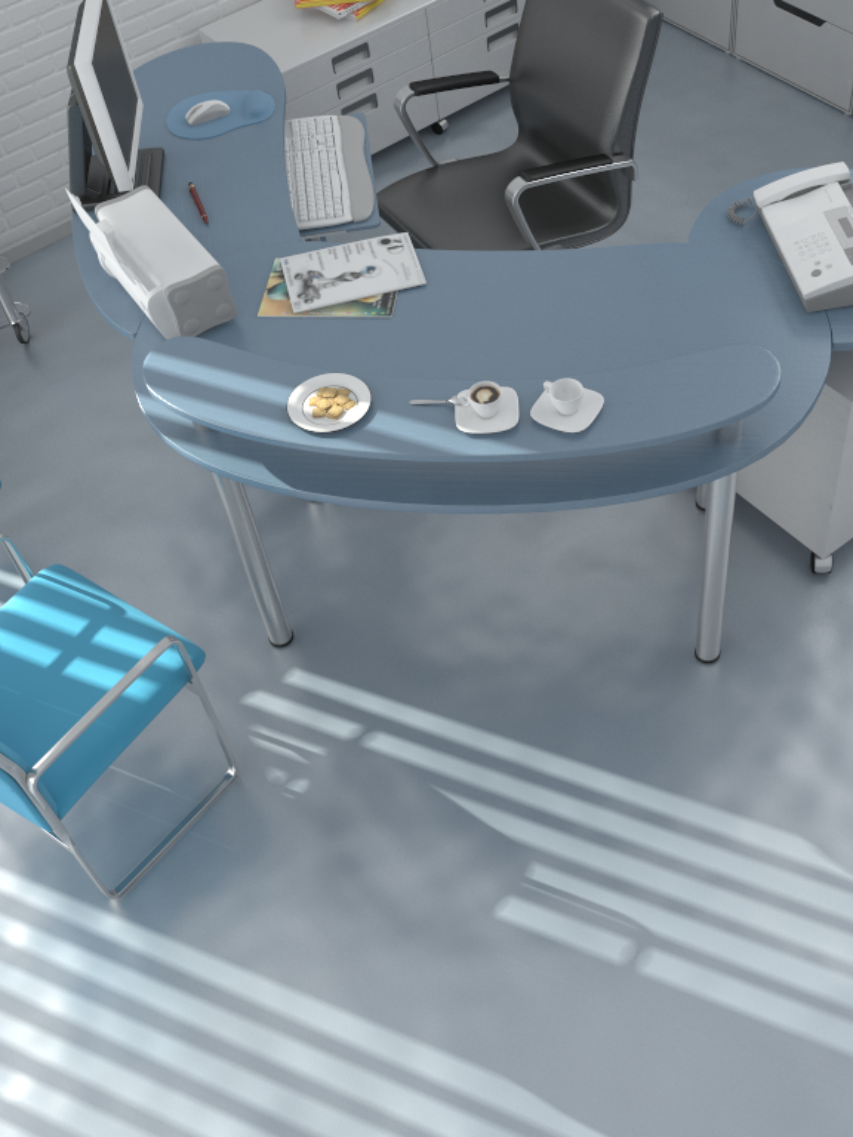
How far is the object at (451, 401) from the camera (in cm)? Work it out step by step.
Edges: (412, 405), (466, 398)
Actual span: about 10.3 cm
Span in pixels = sqrt((466 - 412)^2 + (405 - 398)^2) = 54 px
Focal length: about 1310 px
Depth = focal length * actual span / span in pixels = 1310 * 10.3 / 54 = 249.9 cm
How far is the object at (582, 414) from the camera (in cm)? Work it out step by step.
Edges: (530, 410), (601, 410)
Actual span: about 13.2 cm
Span in pixels = 601 - 530 = 71 px
Depth = focal length * actual span / span in pixels = 1310 * 13.2 / 71 = 243.5 cm
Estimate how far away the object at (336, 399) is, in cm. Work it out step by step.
Edges: (287, 404), (370, 404)
Actual span: about 15.8 cm
Span in pixels = 370 - 287 = 83 px
Depth = focal length * actual span / span in pixels = 1310 * 15.8 / 83 = 249.4 cm
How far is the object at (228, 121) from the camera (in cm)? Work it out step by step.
Edges: (167, 126), (273, 100)
Actual span: about 28.7 cm
Span in pixels = sqrt((273 - 167)^2 + (126 - 100)^2) = 109 px
Depth = focal length * actual span / span in pixels = 1310 * 28.7 / 109 = 344.9 cm
